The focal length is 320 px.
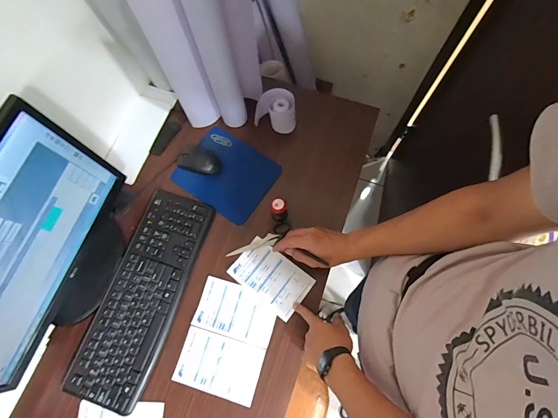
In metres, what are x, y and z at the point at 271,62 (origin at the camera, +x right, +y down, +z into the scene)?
(-0.020, -0.385, 0.833)

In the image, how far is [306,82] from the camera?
3.842 feet

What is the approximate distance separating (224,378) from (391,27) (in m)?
1.011

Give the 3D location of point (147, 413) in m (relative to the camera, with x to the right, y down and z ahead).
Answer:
(-0.256, 0.396, 0.614)

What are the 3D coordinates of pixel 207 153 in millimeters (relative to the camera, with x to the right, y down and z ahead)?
(-170, -133, 754)

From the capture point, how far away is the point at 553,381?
235 mm

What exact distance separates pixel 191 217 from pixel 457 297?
540mm

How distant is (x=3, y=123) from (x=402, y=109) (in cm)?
120.6

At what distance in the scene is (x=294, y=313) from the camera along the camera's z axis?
26.07 inches

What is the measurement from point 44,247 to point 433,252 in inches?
25.62

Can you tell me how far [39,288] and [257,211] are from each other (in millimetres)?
435

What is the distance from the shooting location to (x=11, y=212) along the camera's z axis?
470 mm

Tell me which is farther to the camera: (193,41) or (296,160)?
(296,160)

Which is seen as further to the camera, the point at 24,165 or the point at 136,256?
the point at 136,256

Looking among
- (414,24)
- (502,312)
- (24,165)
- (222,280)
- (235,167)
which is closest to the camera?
(502,312)

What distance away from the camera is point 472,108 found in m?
1.211

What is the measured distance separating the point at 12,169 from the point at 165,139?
0.376 metres

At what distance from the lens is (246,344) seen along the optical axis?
646 millimetres

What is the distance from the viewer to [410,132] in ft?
4.420

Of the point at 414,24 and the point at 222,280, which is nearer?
the point at 222,280

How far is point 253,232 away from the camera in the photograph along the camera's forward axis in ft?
2.342

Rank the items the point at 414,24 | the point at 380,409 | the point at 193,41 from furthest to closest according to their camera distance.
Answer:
1. the point at 414,24
2. the point at 193,41
3. the point at 380,409

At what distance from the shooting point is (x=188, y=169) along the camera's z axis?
2.468ft
